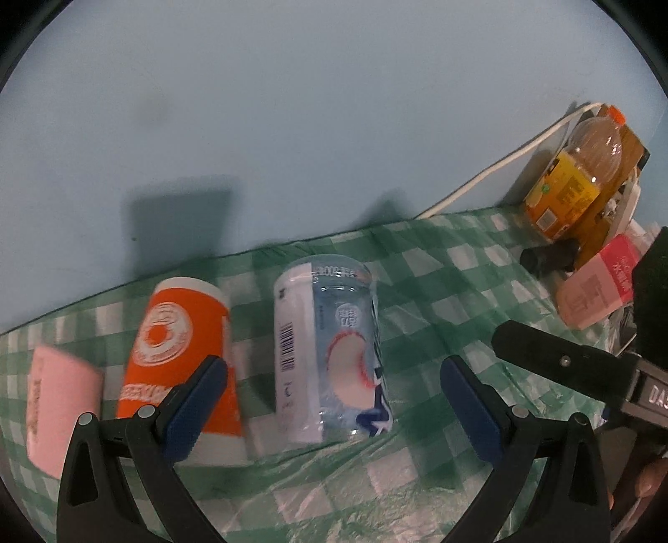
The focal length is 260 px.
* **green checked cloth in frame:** YES.
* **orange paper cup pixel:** 179,346
